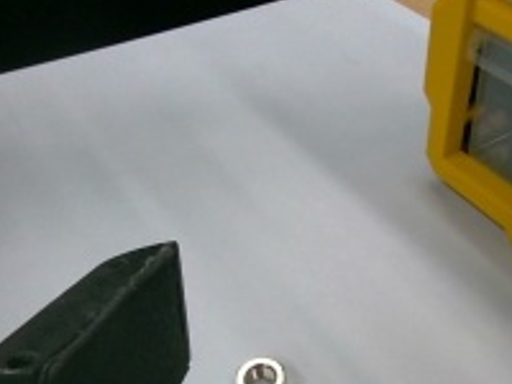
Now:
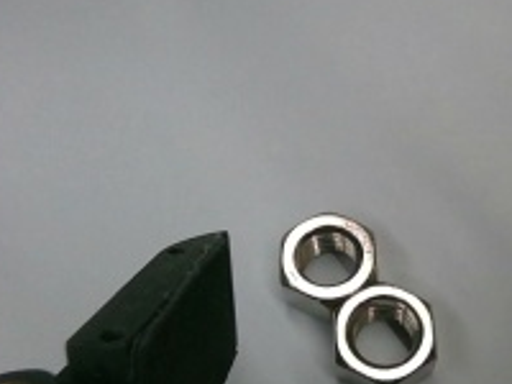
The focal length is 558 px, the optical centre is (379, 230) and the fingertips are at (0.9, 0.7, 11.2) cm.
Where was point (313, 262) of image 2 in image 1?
[253, 383]
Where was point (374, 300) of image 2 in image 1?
out of view
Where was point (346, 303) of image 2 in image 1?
out of view
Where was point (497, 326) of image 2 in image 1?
out of view
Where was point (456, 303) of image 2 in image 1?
out of view
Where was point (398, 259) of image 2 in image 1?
[297, 379]
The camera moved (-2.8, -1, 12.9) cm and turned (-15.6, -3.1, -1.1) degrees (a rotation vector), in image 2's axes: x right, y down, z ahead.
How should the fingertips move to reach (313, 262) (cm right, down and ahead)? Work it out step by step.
Same point in image 1: (253, 383)
Lens distortion: small
Corrected for the turn = (253, 383) rotated by (15.6, 3.1, 1.1) degrees = (287, 225)
Disparity in y = 225 - 262 = -37 px
Pixels from centre = 225 - 230 = -5 px
Depth = (focal length × move down - pixels from centre × move ahead) / disparity = (558 × (-1) - (-5) × 12.9) / (-37) = (-558 - (-64.5)) / (-37) = -493.5 / (-37) = 13.3 cm
Right of the camera = (x - centre x) × depth / focal length = (313 - 379) × 13.3 / 558 = -1.6 cm
Down from the camera = (y - centre y) × depth / focal length = (262 - 230) × 13.3 / 558 = 0.8 cm
From the fingertips = (right, down, depth) - fingertips = (-1.6, 0.8, 13.3) - (0.9, 0.7, 11.2) = (-2.5, 0.1, 2.1) cm
Is that point where the fingertips would close? no
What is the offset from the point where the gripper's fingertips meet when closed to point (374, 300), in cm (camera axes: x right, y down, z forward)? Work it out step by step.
Same point in image 1: out of view, so can't triangulate
Depth by eye ≈ 12.0 cm
Right of the camera = (x - centre x) × depth / focal length = (374 - 379) × 12.0 / 558 = -0.1 cm
Down from the camera = (y - centre y) × depth / focal length = (300 - 230) × 12.0 / 558 = 1.5 cm
From the fingertips = (right, down, depth) - fingertips = (-0.1, 1.5, 12.0) - (0.9, 0.7, 11.2) = (-1.0, 0.8, 0.8) cm
Is that point where the fingertips would close? maybe
